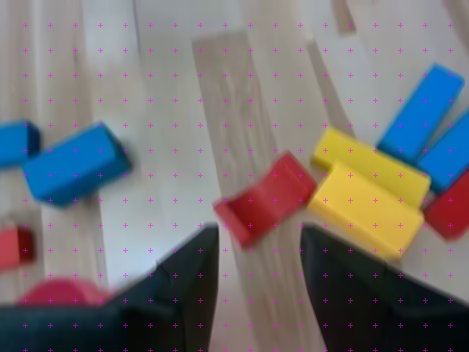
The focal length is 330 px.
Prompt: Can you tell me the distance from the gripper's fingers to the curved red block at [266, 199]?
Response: Roughly 11.0 cm.

